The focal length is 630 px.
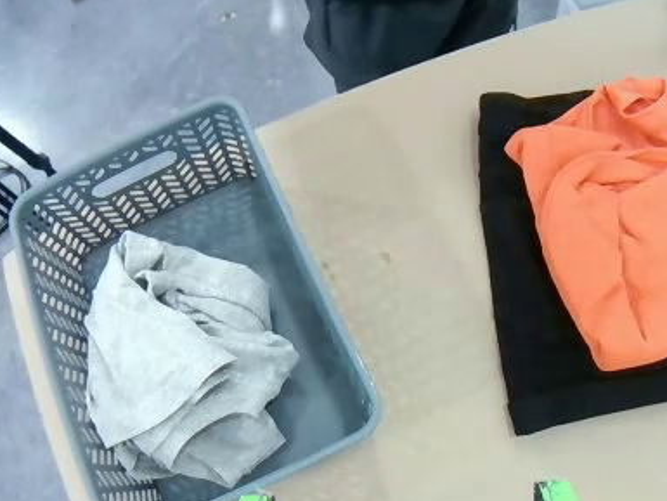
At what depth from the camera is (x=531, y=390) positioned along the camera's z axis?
1.684 feet

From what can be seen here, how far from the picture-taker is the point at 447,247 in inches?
23.05

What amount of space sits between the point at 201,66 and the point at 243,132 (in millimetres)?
1391

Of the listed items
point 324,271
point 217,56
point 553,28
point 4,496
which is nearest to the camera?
point 324,271

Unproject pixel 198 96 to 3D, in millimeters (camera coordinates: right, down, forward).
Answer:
(-391, -445, 1745)

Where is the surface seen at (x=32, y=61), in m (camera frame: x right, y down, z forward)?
(-1.015, -0.647, 1.884)

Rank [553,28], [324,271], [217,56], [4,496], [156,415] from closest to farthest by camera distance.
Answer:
[156,415] → [324,271] → [553,28] → [4,496] → [217,56]

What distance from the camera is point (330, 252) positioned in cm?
59.4

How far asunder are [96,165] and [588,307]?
1.401ft

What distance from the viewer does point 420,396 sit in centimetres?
53.8

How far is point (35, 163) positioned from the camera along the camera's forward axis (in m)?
1.58

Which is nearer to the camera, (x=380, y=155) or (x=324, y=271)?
(x=324, y=271)

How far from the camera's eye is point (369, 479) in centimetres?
51.7

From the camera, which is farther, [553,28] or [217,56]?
[217,56]

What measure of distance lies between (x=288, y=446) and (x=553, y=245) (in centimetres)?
28.7

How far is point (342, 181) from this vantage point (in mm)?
620

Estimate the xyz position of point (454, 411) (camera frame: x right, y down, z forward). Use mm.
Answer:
(106, 141, 531)

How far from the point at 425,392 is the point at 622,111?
0.32 metres

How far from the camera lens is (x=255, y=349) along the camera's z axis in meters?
0.49

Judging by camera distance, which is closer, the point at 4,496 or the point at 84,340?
the point at 84,340

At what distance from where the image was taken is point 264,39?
1.80 m

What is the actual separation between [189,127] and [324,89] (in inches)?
48.72

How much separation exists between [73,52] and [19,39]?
278 mm
